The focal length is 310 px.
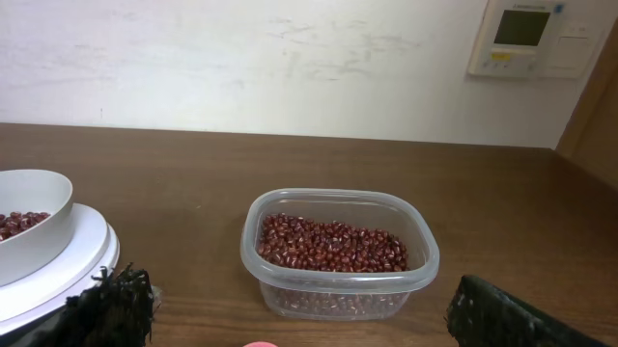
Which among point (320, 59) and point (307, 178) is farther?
point (320, 59)

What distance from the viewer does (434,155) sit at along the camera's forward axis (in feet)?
1.93

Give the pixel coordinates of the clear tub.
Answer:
(339, 281)

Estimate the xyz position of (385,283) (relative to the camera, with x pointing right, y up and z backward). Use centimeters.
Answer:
(5.7, -8.0, -22.5)

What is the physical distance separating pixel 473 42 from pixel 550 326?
60.7 cm

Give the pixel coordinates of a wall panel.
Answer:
(526,34)

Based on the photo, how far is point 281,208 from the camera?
31.4cm

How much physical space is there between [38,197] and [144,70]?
0.33 m

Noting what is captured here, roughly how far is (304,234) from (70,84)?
0.55 meters

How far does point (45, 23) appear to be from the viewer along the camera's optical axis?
516mm

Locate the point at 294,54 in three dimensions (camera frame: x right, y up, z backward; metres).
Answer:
(-0.022, 0.210, -0.553)

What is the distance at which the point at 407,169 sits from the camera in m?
0.54

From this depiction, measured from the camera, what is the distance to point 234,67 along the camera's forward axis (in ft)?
1.84

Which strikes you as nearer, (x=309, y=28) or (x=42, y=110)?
(x=309, y=28)

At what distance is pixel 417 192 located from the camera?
0.47m

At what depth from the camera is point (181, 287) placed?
0.971 feet

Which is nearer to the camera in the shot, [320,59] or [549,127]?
[320,59]

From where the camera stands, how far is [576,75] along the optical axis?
0.58 meters

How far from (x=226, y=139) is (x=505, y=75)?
532mm
